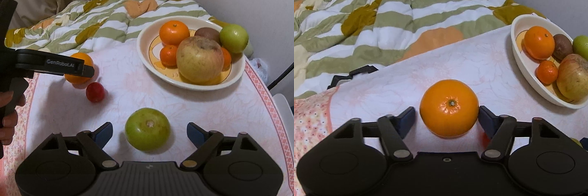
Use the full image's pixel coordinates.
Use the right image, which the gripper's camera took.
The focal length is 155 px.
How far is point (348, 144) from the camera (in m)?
0.060
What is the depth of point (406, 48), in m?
0.443
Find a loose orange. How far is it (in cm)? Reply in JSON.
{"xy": [449, 108], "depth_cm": 13.0}
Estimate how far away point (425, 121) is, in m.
0.138
